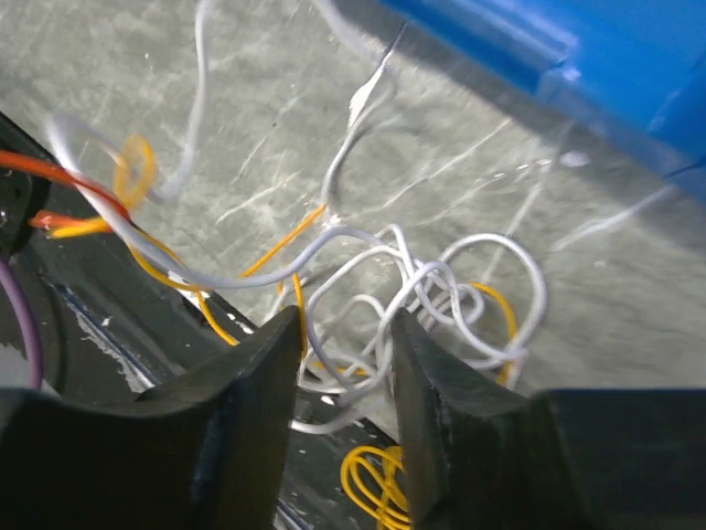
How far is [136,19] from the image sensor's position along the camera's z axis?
8.95 inches

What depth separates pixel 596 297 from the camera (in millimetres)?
154

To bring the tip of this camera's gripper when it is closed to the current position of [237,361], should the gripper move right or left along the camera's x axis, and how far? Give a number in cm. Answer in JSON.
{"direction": "left", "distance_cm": 2.2}

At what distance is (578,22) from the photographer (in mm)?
103

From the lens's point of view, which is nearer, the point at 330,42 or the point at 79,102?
the point at 330,42

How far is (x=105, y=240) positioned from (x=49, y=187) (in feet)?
0.187

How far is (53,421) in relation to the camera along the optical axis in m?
0.036

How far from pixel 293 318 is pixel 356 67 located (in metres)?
0.114

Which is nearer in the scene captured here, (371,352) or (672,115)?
(672,115)

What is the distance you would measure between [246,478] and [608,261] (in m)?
0.136

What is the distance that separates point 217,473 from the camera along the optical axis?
0.065 m

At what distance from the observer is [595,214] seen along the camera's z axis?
0.153m

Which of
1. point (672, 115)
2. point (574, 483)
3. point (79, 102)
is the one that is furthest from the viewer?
point (79, 102)

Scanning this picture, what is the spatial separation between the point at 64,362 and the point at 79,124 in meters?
0.141

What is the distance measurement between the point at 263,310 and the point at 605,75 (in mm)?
163

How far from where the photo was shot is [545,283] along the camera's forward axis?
160 mm

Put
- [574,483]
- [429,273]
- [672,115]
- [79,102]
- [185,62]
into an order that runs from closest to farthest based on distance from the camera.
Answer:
[574,483] < [672,115] < [429,273] < [185,62] < [79,102]

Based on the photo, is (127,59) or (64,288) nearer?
(127,59)

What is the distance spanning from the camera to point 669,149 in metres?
0.100

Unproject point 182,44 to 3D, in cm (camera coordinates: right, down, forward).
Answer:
(-9.0, -11.0, 21.7)

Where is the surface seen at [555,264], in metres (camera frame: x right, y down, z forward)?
(0.071, 0.001, 0.159)

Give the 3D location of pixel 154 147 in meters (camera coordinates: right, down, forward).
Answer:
(-0.109, -0.061, 0.227)

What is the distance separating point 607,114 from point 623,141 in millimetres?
18

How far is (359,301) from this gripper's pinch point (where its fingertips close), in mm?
39

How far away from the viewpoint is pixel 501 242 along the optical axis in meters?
0.165

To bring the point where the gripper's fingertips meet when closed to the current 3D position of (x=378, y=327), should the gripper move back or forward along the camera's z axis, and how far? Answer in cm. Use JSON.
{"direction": "forward", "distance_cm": 2.3}

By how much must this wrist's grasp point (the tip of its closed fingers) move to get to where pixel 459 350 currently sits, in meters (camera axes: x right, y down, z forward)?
(0.044, 0.017, 0.024)
